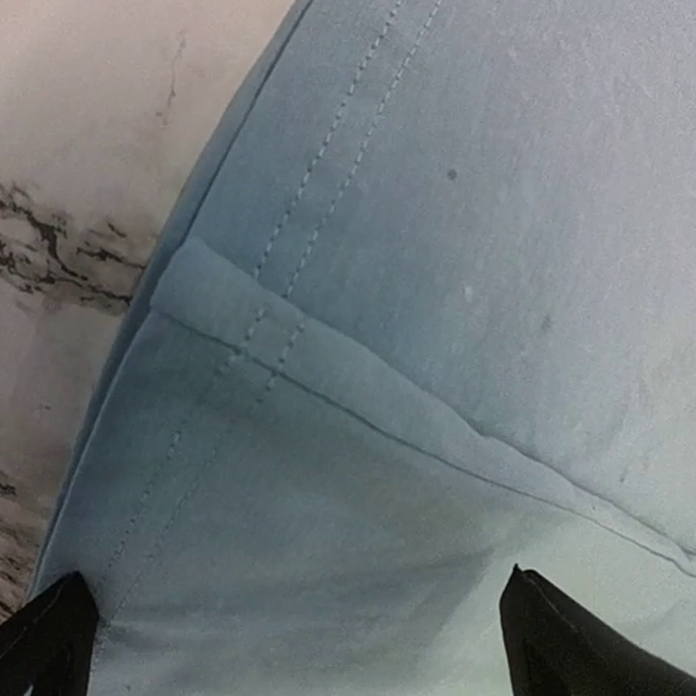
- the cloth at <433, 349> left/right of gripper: Right.
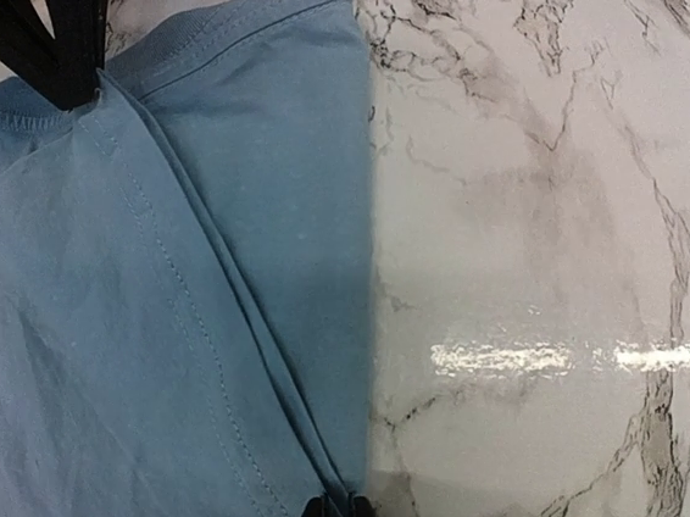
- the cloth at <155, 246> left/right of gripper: Left.
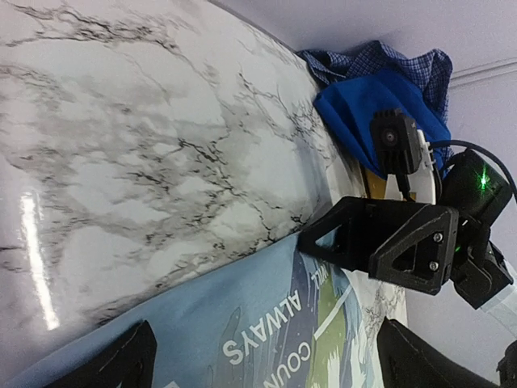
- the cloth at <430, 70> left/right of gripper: Right.
